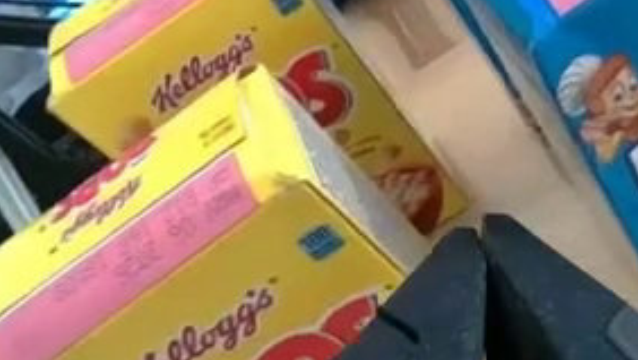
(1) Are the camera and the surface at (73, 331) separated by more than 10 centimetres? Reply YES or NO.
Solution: YES
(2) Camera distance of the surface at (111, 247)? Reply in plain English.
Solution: The depth is 13.6 centimetres.
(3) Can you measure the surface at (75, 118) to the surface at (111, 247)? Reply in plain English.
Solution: Just about 7.7 centimetres.
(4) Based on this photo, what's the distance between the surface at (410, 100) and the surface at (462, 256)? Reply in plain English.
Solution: It's about 22.8 centimetres.
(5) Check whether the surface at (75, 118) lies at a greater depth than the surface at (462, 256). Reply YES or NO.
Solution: YES
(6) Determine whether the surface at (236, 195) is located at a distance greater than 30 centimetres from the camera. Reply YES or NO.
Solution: NO
